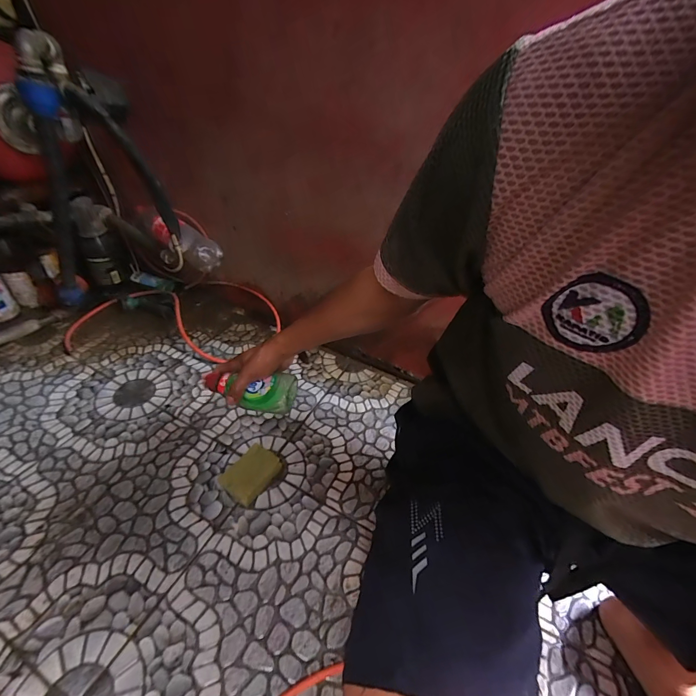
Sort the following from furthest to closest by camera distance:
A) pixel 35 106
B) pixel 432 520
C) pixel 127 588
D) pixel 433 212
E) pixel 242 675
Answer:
pixel 35 106, pixel 127 588, pixel 242 675, pixel 432 520, pixel 433 212

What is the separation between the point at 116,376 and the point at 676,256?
105.4cm

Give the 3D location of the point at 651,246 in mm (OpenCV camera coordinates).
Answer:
(135, -45, 152)

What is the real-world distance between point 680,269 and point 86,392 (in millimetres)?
1057

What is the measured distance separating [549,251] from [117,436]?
34.59 inches

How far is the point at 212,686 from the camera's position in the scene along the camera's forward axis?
478 millimetres

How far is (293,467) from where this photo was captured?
0.736m

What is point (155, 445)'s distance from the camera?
29.55 inches

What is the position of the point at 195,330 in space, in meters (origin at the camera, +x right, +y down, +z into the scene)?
(-0.467, -0.053, 1.047)

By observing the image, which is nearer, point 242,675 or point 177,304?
point 242,675

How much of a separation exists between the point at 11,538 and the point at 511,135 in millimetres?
893

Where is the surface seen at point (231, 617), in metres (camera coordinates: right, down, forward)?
(-0.183, 0.423, 0.538)

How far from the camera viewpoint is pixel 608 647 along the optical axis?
536 mm

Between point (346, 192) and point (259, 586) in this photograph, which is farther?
point (346, 192)

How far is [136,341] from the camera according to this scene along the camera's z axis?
99.3 centimetres

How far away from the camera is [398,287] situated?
0.305m

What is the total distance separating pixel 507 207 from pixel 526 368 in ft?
0.369

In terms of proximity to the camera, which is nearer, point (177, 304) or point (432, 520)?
point (432, 520)

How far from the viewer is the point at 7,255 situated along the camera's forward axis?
100.9 centimetres

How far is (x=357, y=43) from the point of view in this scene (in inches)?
22.62

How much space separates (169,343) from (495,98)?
3.397ft

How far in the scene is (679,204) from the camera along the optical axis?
142mm

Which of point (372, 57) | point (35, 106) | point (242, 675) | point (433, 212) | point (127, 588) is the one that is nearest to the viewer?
point (433, 212)
